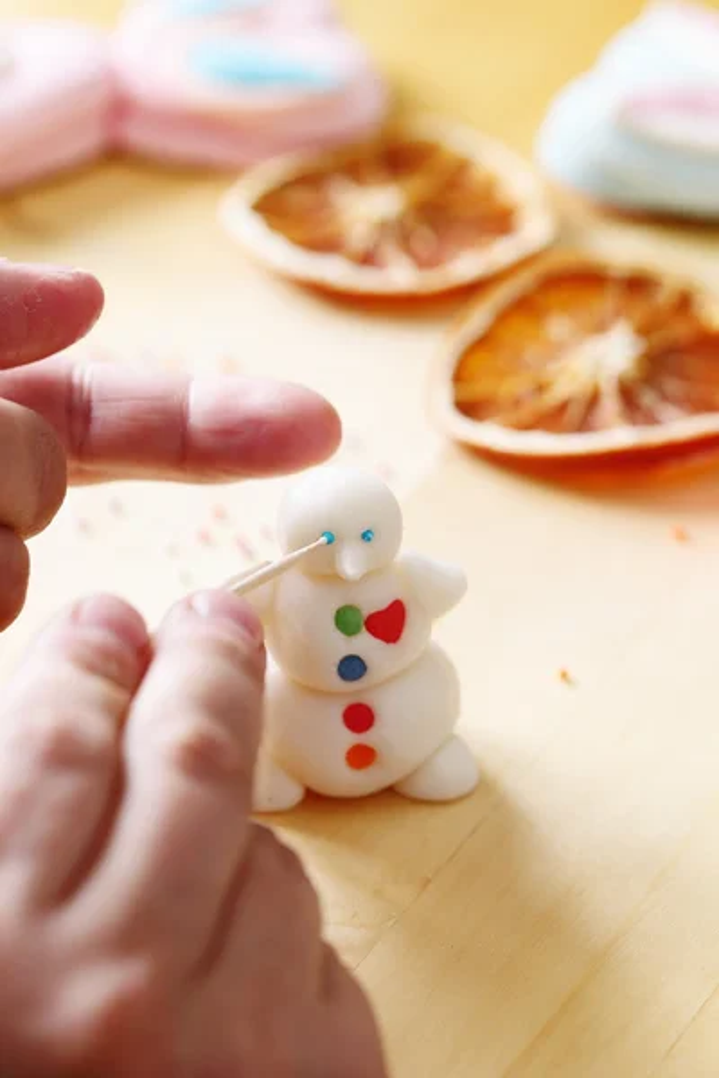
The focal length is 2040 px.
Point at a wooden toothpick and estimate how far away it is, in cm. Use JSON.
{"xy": [274, 568], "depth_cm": 28.8}
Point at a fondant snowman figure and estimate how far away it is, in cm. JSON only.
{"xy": [358, 654], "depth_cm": 29.8}
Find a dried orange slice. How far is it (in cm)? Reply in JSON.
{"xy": [394, 214], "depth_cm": 43.5}
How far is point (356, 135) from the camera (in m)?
0.479
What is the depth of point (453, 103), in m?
0.500
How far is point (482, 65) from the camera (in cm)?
52.0
